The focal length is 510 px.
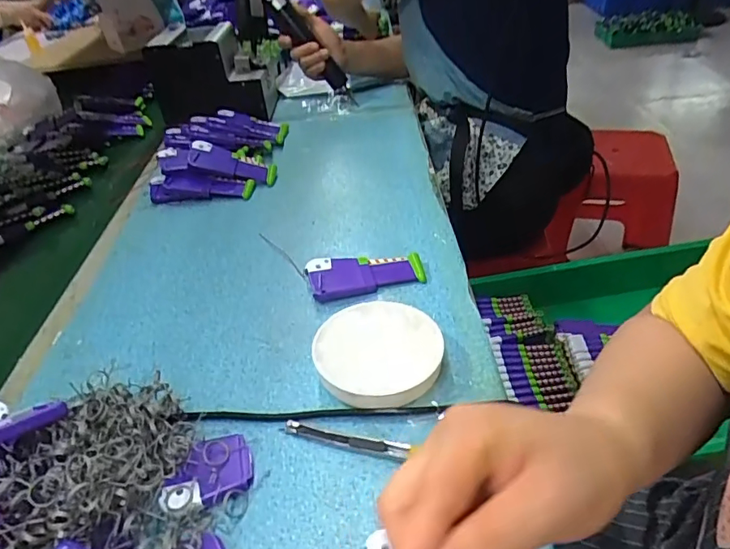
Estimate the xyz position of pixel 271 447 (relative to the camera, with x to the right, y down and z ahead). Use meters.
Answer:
(-0.072, 0.133, 0.389)

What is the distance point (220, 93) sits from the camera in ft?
2.90

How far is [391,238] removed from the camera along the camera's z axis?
0.59 meters

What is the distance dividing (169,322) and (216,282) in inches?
2.69

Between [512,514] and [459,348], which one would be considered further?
[459,348]

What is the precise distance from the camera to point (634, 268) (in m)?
0.88

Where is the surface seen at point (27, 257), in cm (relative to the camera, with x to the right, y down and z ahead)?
(-43.9, -2.2, 66.0)

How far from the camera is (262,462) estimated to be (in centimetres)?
37.9

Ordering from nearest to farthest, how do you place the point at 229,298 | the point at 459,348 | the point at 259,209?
the point at 459,348 < the point at 229,298 < the point at 259,209

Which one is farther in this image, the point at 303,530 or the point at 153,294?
the point at 153,294

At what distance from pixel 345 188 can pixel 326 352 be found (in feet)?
1.01

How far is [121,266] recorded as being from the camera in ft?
1.90

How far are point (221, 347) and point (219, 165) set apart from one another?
316 millimetres

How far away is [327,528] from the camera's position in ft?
1.11

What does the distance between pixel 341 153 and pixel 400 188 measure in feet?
0.51

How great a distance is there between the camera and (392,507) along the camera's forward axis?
0.698 feet

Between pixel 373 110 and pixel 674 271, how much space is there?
0.59 metres

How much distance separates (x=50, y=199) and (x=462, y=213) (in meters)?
0.62

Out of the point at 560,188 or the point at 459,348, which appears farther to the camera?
the point at 560,188

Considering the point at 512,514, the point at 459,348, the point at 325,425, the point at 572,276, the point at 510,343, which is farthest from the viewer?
the point at 572,276

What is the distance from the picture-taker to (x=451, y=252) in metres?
0.56

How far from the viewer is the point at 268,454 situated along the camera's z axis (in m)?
0.39

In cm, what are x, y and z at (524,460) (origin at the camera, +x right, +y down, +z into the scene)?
(6.5, 7.6, 20.8)
